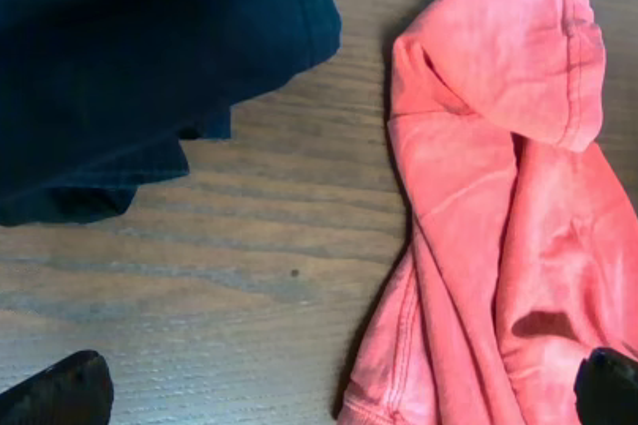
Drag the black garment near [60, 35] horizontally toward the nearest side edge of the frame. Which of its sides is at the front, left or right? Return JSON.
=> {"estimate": "left"}
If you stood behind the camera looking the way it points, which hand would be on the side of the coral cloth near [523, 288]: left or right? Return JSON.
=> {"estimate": "right"}
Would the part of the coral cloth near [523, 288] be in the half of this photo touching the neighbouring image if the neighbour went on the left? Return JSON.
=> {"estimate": "no"}
